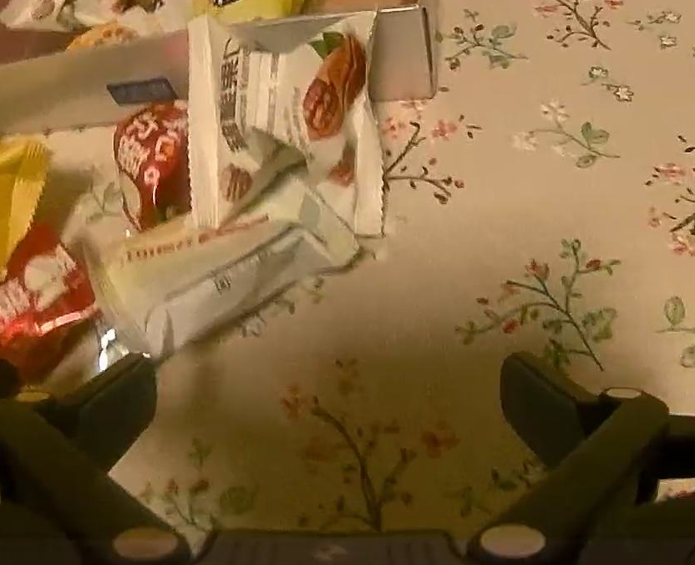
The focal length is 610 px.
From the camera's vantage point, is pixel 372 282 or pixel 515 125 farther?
pixel 515 125

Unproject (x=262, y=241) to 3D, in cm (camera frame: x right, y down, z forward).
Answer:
(-2.7, -1.3, 19.4)

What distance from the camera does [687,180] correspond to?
0.20 meters

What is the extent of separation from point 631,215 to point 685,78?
81 millimetres

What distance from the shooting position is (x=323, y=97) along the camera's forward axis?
0.19 meters

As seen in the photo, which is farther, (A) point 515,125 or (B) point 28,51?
(B) point 28,51

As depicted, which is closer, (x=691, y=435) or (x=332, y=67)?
(x=691, y=435)

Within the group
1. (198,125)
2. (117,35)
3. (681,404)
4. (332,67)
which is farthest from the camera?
(117,35)

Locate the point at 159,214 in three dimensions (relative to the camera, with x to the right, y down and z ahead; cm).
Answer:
(-6.9, -2.4, 21.9)

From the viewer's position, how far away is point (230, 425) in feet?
0.62

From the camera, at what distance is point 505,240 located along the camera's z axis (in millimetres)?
207

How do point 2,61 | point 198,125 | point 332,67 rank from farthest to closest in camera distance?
point 2,61 → point 198,125 → point 332,67

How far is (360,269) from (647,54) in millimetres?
161

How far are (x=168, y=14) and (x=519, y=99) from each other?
174 millimetres

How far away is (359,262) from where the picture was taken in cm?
21.2

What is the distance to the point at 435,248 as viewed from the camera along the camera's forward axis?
0.21m

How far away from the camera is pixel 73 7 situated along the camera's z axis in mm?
283

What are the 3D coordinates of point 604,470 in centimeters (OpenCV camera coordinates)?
(3.3, 2.5, 7.2)

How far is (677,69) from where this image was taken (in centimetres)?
23.1

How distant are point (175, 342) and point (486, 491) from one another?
0.10 m

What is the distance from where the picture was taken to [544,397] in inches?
4.28

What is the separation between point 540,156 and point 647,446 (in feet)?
0.54

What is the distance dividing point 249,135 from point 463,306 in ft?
0.28
